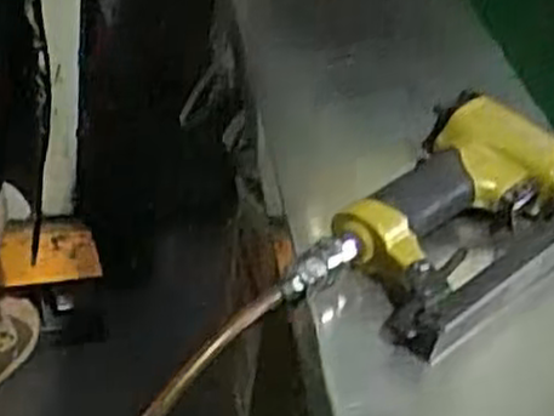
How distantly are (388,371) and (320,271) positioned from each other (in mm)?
68

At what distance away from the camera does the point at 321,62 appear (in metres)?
1.336

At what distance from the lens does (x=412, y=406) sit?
50.5 cm

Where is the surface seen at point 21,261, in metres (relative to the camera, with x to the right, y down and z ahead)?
(-0.383, 0.079, 1.379)

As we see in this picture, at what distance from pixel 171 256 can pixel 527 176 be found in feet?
3.028

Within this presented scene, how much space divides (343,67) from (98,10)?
0.371 meters

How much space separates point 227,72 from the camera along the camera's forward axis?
1387mm

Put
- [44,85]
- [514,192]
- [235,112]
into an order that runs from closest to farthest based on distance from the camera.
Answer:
1. [514,192]
2. [44,85]
3. [235,112]

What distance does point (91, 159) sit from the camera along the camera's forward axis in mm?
1486

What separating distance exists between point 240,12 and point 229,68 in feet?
0.418

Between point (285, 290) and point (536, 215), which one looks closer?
point (285, 290)

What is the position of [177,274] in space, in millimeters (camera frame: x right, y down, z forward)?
(-159, 106, 1492)

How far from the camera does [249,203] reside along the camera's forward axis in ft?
4.990

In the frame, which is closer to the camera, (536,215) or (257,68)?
(536,215)

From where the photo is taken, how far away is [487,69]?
1.346m

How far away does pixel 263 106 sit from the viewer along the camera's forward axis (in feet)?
4.677

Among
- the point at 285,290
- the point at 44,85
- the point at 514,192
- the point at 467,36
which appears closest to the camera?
the point at 285,290

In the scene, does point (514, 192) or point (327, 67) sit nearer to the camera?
point (514, 192)

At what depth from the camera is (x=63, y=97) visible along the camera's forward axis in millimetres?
1436

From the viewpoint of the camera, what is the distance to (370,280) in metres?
0.568

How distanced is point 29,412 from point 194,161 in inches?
18.30

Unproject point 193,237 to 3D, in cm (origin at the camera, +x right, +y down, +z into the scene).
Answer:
(-13.5, 4.7, 151.0)

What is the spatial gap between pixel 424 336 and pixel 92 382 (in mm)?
956
